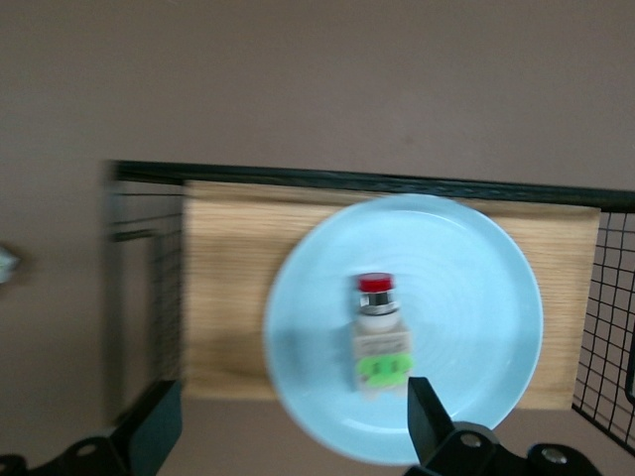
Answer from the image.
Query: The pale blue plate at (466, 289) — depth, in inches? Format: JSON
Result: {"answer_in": 10.8}
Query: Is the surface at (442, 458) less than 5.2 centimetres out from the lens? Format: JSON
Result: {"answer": false}
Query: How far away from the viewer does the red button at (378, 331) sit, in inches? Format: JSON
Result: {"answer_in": 10.5}
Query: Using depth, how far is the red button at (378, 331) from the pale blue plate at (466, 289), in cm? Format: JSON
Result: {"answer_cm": 7.1}
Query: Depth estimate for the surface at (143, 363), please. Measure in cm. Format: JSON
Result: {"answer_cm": 43.3}
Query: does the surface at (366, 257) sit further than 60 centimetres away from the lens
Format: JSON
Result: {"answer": false}
